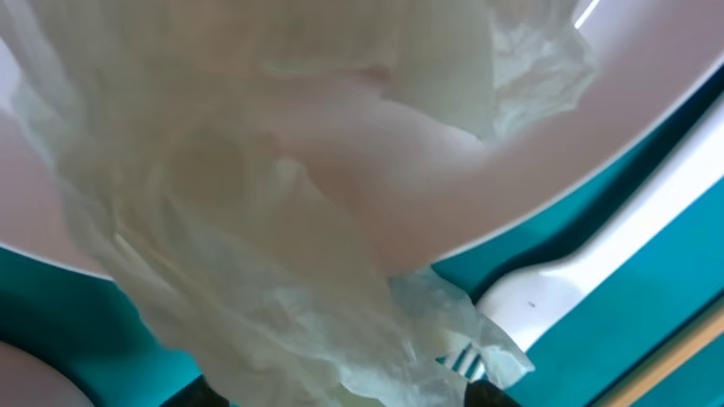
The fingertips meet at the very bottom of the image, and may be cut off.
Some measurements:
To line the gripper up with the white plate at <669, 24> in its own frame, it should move 5.6 cm to the right and 7.0 cm up.
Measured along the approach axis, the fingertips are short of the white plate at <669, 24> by 1.5 cm.
